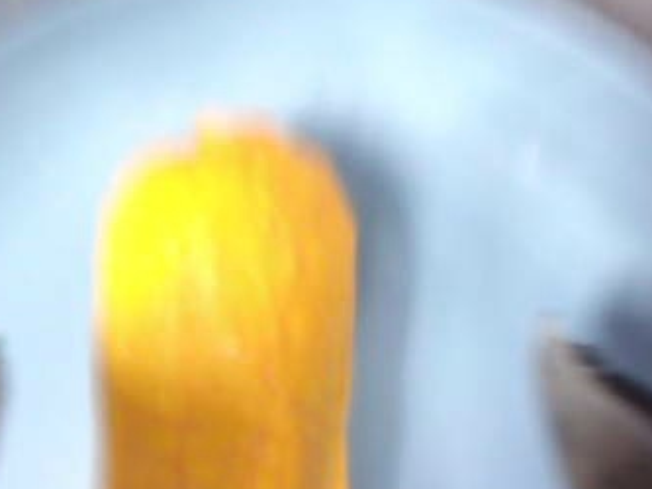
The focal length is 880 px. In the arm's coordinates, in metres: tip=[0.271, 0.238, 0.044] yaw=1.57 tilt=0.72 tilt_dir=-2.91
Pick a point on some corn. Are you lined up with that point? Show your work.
Corn: at (224, 370)
Where the gripper would land if lowered straight down: (273, 359)
Gap right in the image ≈ -0.004 m
Gap up in the image ≈ -0.004 m
Image right, in the arm's axes = (cos(yaw), sin(yaw)) = (cos(1.57), sin(1.57)) = (0.001, 1.000)
Image up, in the arm's axes = (-sin(yaw), cos(yaw)) = (-1.000, 0.001)
Move = gap right × image right + gap up × image up = -0.004 × (0.001, 1.000) + (-0.004) × (-1.000, 0.001) = (0.004, -0.004) m
Goal = tip + move = (0.271, 0.238) + (0.004, -0.004) = (0.275, 0.234) m
Distance to move = √(0.004² + (-0.004)²) = 0.006 m
Lined up (within 0.02 m)? 0.006 < 0.02, so yes
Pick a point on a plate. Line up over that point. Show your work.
Plate: at (572, 173)
Where the gripper would land if lowered straight down: (273, 359)
Gap right in the image ≈ 0.049 m
Gap up in the image ≈ 0.033 m
Image right, in the arm's axes = (cos(yaw), sin(yaw)) = (cos(1.57), sin(1.57)) = (0.001, 1.000)
Image up, in the arm's axes = (-sin(yaw), cos(yaw)) = (-1.000, 0.001)
Move = gap right × image right + gap up × image up = 0.049 × (0.001, 1.000) + 0.033 × (-1.000, 0.001) = (-0.033, 0.049) m
Goal = tip + move = (0.271, 0.238) + (-0.033, 0.049) = (0.238, 0.287) m
Distance to move = √((-0.033)² + 0.049²) = 0.059 m
Lined up before moving (within 0.02 m)? 0.059 ≥ 0.02, so no
